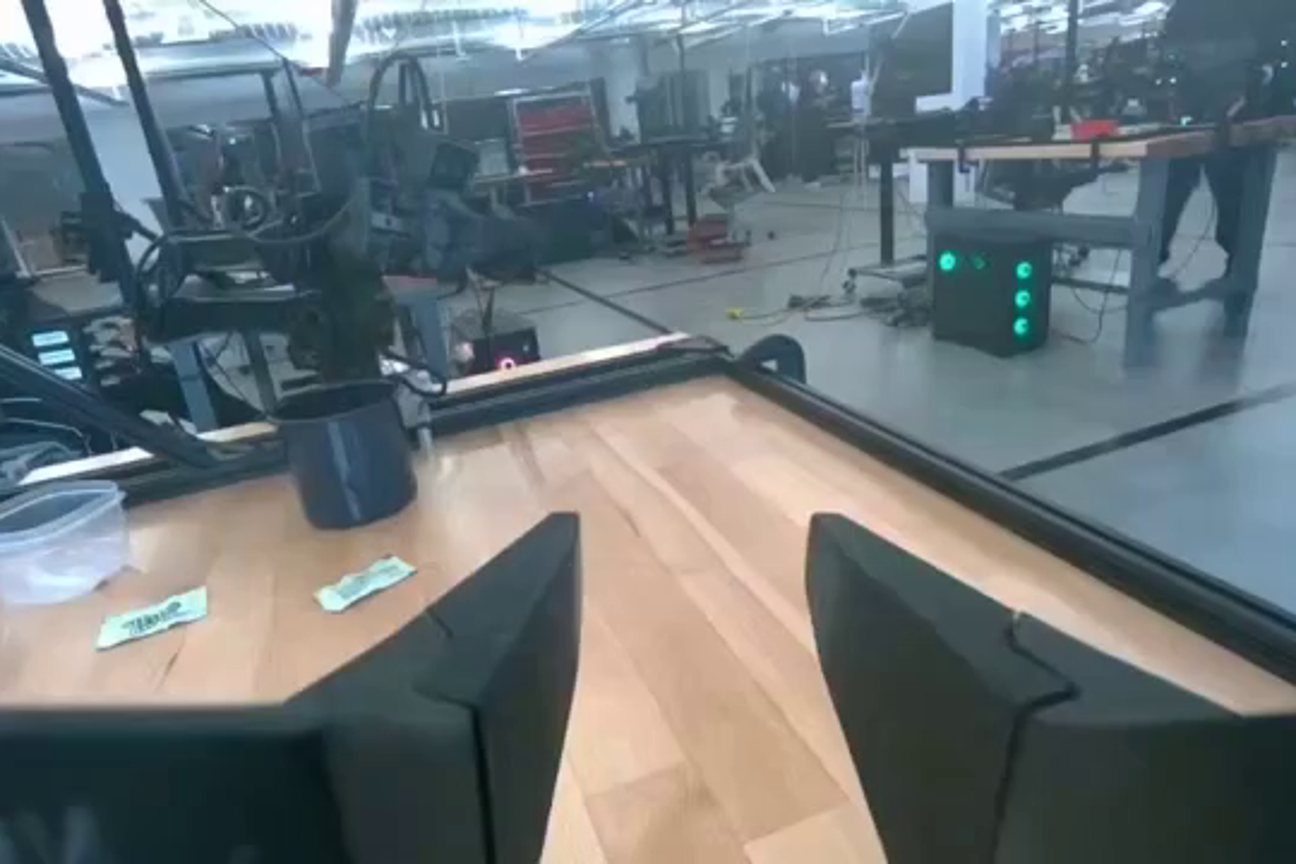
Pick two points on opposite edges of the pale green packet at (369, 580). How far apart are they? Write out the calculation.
Physical size ≈ 5.8 cm
Edge pixels: (322, 604), (406, 562)
Apparent size = √((406 − 322)² + (604 − 562)²) = 94 px
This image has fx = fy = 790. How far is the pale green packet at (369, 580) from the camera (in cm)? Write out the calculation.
Depth = focal length × physical size ÷ apparent size = 790 × 5.8 ÷ 94 = 48.7 cm
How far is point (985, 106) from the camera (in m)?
3.58
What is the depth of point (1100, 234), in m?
3.33
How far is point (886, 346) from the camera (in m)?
3.84
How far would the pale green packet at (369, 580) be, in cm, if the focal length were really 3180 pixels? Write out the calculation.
Depth = focal length × physical size ÷ apparent size = 3180 × 5.8 ÷ 94 = 196.2 cm
